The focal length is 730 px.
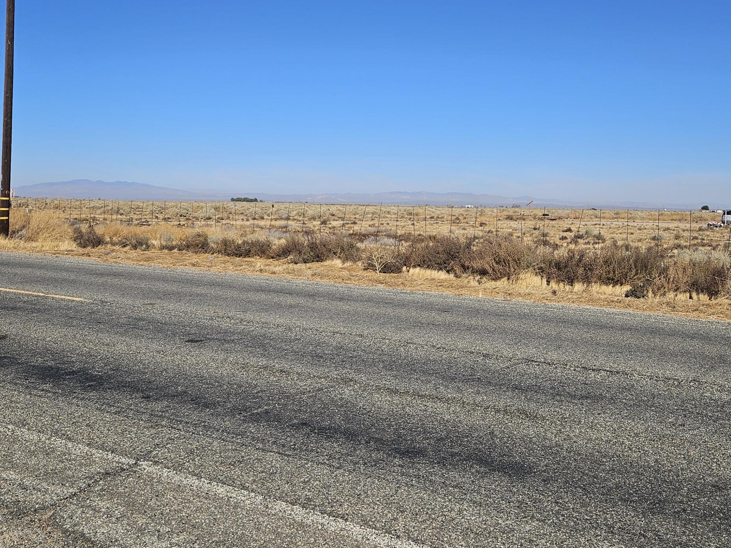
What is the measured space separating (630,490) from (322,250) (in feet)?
47.2

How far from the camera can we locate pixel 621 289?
43.6ft

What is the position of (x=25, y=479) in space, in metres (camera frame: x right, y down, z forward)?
(-1.88, 1.13, 4.13)

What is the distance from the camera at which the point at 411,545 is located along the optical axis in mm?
3418

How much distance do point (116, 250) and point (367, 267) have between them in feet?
26.7

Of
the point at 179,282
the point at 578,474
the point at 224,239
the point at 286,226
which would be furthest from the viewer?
the point at 286,226

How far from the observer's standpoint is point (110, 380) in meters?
6.23

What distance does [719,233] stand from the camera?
4447 centimetres

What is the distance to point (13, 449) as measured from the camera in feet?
15.0

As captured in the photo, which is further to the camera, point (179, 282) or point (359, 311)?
point (179, 282)

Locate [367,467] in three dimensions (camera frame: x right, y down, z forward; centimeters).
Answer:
(1, 112, 437)

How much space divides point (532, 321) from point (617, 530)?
6050mm

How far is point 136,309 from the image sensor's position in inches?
391

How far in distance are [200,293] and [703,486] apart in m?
8.83

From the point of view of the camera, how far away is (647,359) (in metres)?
7.37

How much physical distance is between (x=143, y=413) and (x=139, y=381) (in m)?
0.96

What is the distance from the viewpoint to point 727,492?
4.07m

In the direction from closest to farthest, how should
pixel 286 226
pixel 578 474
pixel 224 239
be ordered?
pixel 578 474 → pixel 224 239 → pixel 286 226

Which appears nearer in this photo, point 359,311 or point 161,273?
point 359,311

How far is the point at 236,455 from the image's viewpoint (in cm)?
452

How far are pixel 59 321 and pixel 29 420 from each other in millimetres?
4035

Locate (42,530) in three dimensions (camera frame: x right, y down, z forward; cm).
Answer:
(-152, 120, 354)

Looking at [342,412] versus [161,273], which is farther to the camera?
[161,273]
